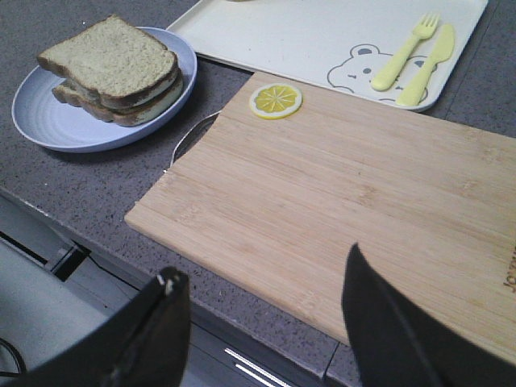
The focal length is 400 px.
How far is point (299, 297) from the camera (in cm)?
29.9
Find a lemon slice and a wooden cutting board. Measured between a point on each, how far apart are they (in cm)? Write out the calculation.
Lemon slice: at (276, 100), depth ≈ 43.5 cm
Wooden cutting board: at (362, 193), depth ≈ 34.9 cm
Difference across the image ≈ 12.3 cm
Depth difference = 43.5 − 34.9 = 8.6 cm
Total distance = √(difference across the image² + depth difference²) = √(12.3² + 8.6²) = 15.0 cm
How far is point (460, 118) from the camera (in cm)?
41.0
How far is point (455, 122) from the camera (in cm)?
40.8
